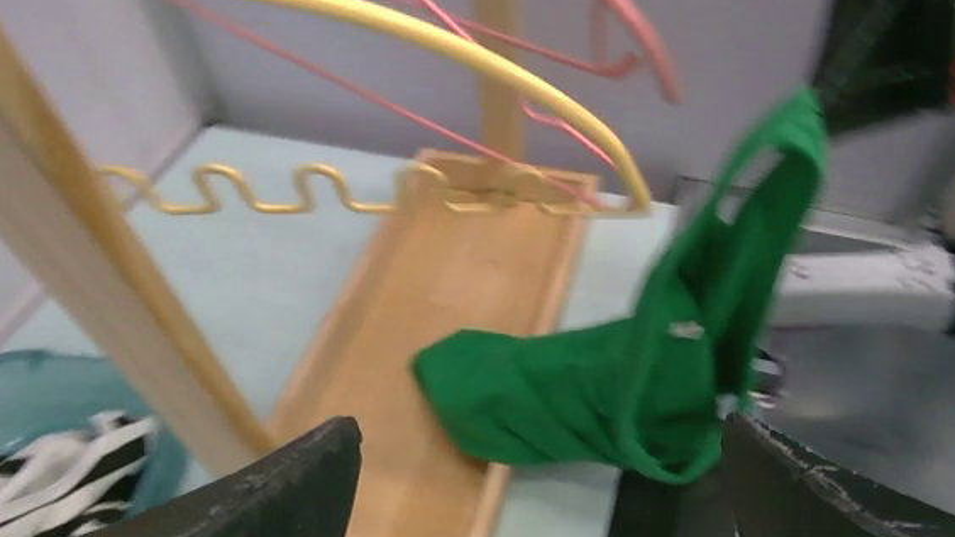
Question: The green fabric at pixel (x=622, y=393) closer than 80 cm to the fingertips? Format: JSON
Answer: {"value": true}

